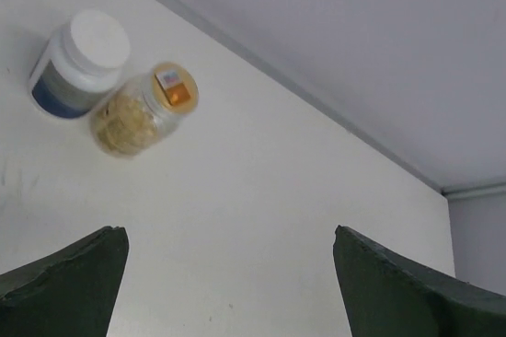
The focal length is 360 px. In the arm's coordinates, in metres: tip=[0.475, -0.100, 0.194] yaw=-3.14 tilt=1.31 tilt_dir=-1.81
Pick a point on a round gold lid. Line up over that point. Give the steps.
Round gold lid: pixel (175, 89)
Going straight down, the gripper lands at: (78, 268)
Offset right in the image ≈ 0.012 m
Offset up in the image ≈ 0.110 m
Image right, in the arm's axes = (cos(yaw), sin(yaw)) = (cos(-3.14), sin(-3.14)) = (-1.000, -0.002)
Image up, in the arm's axes = (-sin(yaw), cos(yaw)) = (0.002, -1.000)
Move = offset right × image right + offset up × image up = 0.012 × (-1.000, -0.002) + 0.110 × (0.002, -1.000) = (-0.012, -0.110) m
Target = tip + move = (0.475, -0.100) + (-0.012, -0.110) = (0.463, -0.210) m
Length of the move = √((-0.012)² + (-0.110)²) = 0.111 m
Already lined up (within 0.02 m)? 0.111 ≥ 0.02, so no
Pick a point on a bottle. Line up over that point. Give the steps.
Bottle: pixel (78, 68)
Going straight down, the gripper lands at: (78, 268)
Offset right in the image ≈ -0.043 m
Offset up in the image ≈ 0.118 m
Image right, in the arm's axes = (cos(yaw), sin(yaw)) = (cos(-3.14), sin(-3.14)) = (-1.000, -0.002)
Image up, in the arm's axes = (-sin(yaw), cos(yaw)) = (0.002, -1.000)
Move = offset right × image right + offset up × image up = -0.043 × (-1.000, -0.002) + 0.118 × (0.002, -1.000) = (0.043, -0.118) m
Target = tip + move = (0.475, -0.100) + (0.043, -0.118) = (0.518, -0.218) m
Length of the move = √(0.043² + (-0.118)²) = 0.126 m
Already lined up (within 0.02 m)? 0.126 ≥ 0.02, so no
